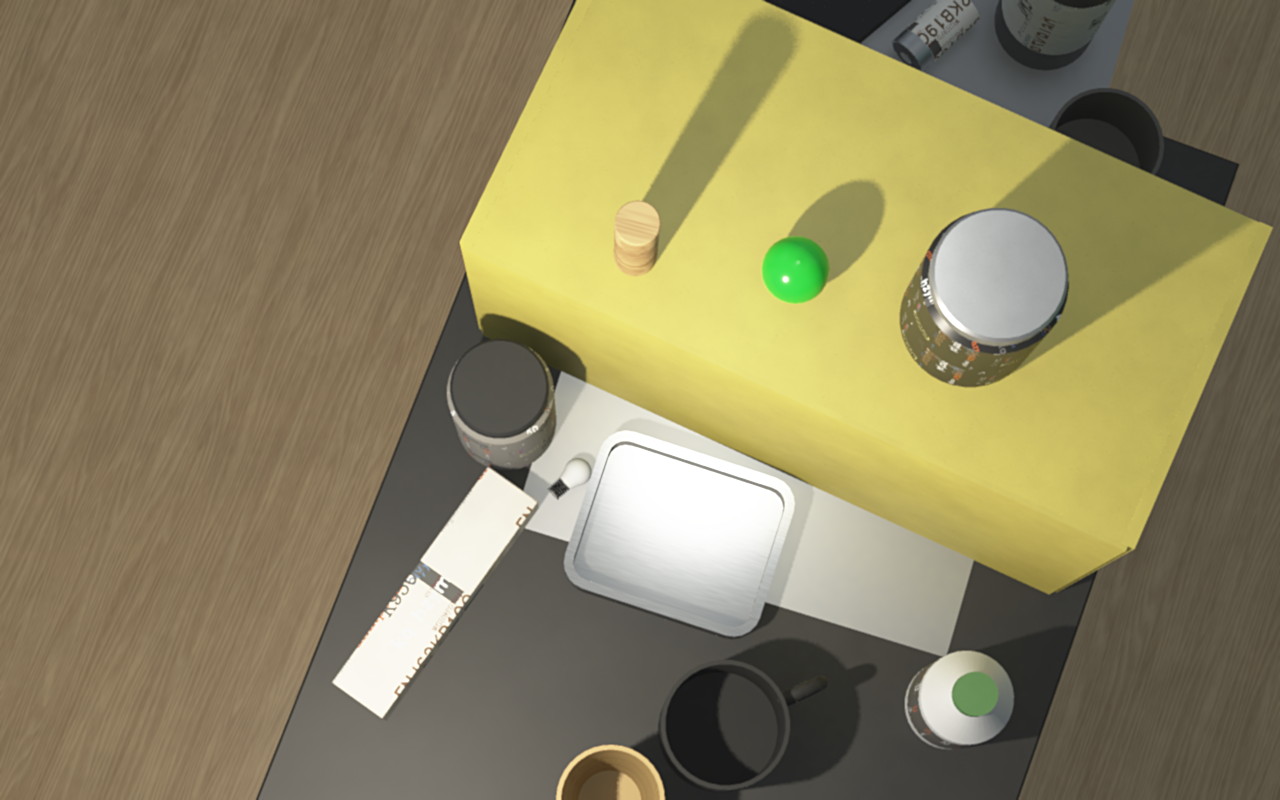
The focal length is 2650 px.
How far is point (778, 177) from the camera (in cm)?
169.5
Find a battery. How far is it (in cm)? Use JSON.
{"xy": [934, 32], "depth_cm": 197.5}
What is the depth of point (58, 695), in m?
2.704
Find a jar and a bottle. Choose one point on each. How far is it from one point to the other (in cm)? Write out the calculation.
Jar: pixel (502, 404), depth ≈ 180.3 cm
Bottle: pixel (959, 700), depth ≈ 178.6 cm
Difference across the image ≈ 36.8 cm
Depth difference = 180.3 - 178.6 = 1.7 cm
Total distance = sqrt(difference across the image^2 + depth difference^2) = sqrt(36.8^2 + 1.7^2) = 36.8 cm
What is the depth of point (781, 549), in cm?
191.4
